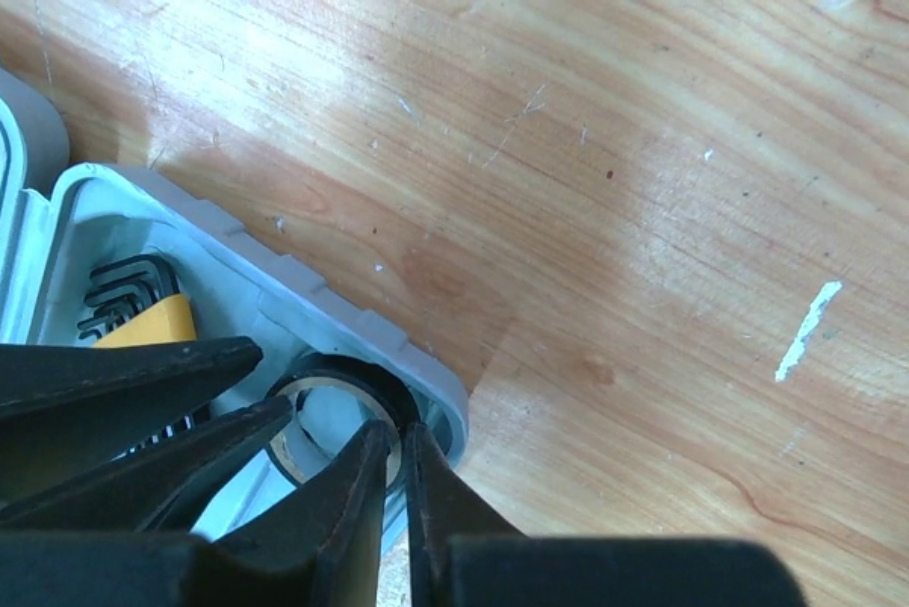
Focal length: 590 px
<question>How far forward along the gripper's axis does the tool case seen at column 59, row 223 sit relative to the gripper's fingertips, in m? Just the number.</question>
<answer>0.041</answer>
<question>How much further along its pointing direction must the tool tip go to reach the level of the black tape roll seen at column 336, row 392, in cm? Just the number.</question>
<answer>1.4</answer>
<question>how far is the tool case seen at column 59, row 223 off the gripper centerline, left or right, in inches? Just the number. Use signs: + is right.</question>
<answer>-3.4</answer>
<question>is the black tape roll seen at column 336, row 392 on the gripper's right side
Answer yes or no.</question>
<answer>No.</answer>
